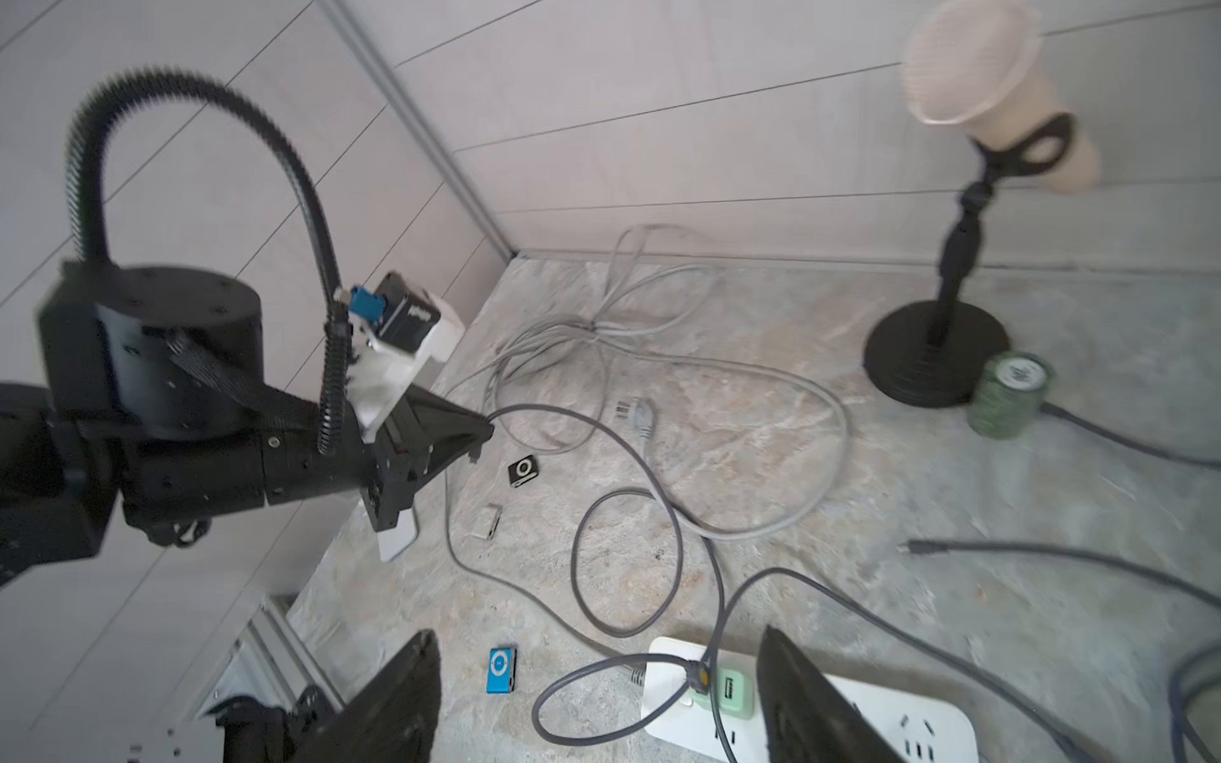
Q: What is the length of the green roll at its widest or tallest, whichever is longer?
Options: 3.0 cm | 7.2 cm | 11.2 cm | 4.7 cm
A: 7.2 cm
